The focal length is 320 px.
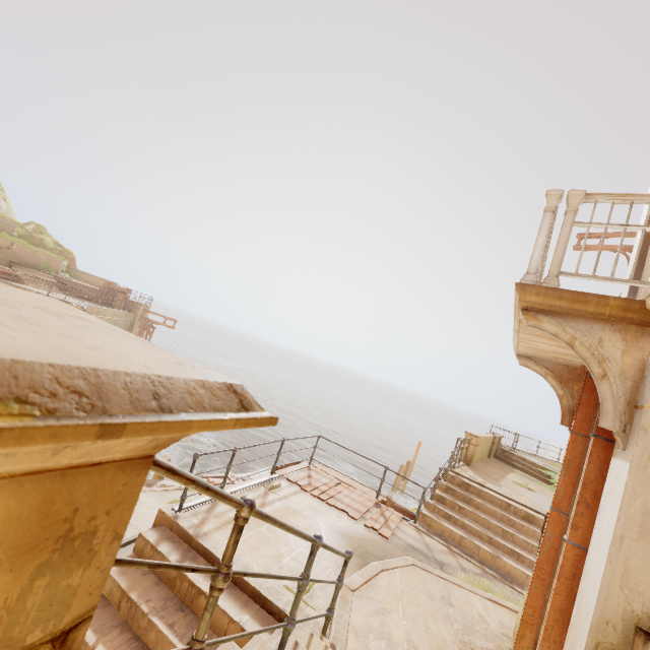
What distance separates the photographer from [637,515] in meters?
2.47

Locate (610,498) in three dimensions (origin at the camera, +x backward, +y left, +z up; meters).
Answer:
(-2.81, -2.47, -1.50)

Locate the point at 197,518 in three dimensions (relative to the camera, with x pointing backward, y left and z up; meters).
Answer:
(-5.59, 2.19, -3.33)

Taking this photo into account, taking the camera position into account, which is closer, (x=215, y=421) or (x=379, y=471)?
(x=215, y=421)

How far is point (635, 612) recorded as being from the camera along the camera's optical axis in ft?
7.63

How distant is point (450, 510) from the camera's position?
29.7 ft

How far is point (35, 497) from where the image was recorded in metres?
0.45

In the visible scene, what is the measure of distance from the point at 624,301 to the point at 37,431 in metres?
3.93

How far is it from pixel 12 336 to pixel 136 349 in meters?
0.22

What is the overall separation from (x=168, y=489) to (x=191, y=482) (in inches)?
643

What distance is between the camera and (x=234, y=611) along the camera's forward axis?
13.8 ft

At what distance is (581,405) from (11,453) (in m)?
5.92

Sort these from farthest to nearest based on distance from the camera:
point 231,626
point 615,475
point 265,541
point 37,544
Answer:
point 265,541
point 231,626
point 615,475
point 37,544

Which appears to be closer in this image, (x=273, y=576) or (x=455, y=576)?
(x=273, y=576)

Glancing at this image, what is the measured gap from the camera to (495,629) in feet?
16.9

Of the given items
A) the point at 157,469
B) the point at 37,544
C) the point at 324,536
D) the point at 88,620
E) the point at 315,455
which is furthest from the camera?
the point at 315,455

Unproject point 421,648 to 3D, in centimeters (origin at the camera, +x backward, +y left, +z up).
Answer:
(-425, -127, -423)

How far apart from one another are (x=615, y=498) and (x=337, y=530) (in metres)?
5.47

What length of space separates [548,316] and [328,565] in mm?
5273

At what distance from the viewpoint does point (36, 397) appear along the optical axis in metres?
0.33

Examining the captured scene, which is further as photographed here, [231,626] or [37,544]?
[231,626]

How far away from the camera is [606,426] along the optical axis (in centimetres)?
291

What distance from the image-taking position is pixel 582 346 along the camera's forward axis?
123 inches
